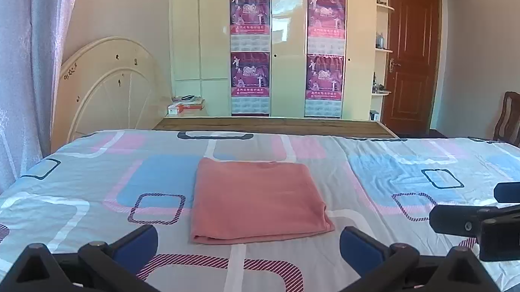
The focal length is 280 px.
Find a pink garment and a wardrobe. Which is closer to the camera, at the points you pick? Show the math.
Pink garment: at (257, 199), depth ≈ 43.2 cm
Wardrobe: at (287, 38), depth ≈ 257.5 cm
Depths: 43.2 < 257.5
Closer to the camera: pink garment
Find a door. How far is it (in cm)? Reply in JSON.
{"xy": [411, 57], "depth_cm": 295.5}
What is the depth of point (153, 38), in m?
2.10
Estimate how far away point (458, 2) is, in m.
2.30
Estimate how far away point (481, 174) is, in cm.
58.9
